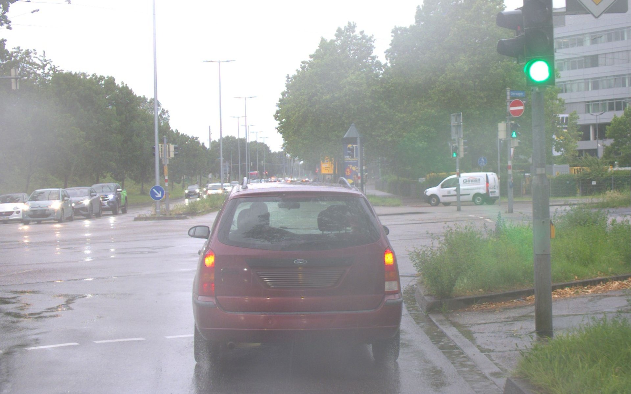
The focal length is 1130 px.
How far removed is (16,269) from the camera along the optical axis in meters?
19.3

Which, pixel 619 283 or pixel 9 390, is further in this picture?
pixel 619 283

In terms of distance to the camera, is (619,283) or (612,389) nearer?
(612,389)

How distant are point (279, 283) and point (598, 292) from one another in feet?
20.8

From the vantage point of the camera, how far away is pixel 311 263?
814 centimetres

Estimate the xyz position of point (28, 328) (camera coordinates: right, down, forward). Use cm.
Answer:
(-288, 136, 1139)

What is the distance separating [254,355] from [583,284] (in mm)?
6181

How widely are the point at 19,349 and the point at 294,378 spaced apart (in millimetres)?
3003

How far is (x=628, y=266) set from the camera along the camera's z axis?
14.1 metres

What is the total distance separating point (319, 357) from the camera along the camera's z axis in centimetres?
801

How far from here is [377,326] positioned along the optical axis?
817 cm

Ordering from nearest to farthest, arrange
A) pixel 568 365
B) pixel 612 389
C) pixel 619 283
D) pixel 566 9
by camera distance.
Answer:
1. pixel 612 389
2. pixel 568 365
3. pixel 566 9
4. pixel 619 283

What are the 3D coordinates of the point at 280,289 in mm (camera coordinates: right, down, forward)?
(-241, 693, 8150)

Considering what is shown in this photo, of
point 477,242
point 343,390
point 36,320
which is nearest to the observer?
point 343,390

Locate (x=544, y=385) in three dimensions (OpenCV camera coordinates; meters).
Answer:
(1.46, 1.21, 7.12)

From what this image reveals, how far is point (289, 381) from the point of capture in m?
8.14

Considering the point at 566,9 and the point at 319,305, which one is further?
the point at 566,9

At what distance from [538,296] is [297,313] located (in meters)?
5.62

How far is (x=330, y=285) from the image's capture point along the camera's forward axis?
26.7ft

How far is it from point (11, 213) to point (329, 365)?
47.4 m

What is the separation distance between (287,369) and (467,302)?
190 inches

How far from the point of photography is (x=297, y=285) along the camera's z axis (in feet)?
26.6

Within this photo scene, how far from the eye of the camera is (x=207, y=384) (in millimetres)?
8128
